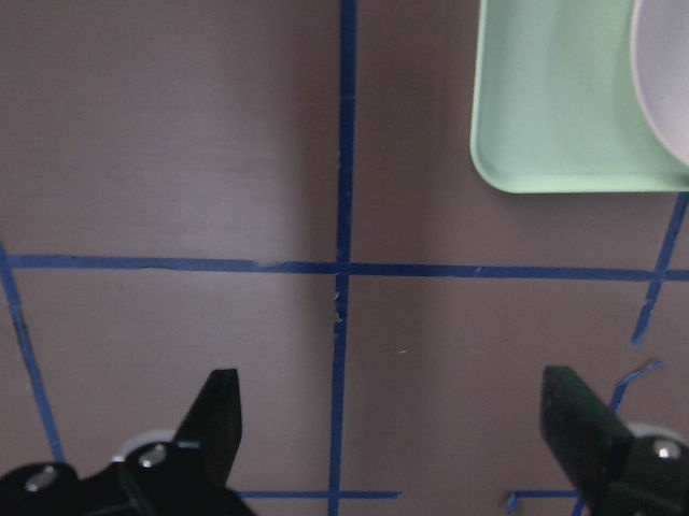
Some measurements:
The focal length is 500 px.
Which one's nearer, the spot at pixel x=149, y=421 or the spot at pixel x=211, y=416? The spot at pixel x=211, y=416.
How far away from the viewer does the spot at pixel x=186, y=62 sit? Roughly 30.3 centimeters.
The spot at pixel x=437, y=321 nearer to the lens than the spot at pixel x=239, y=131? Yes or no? No.
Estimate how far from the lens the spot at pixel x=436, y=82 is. Roughly 31.4 centimeters.
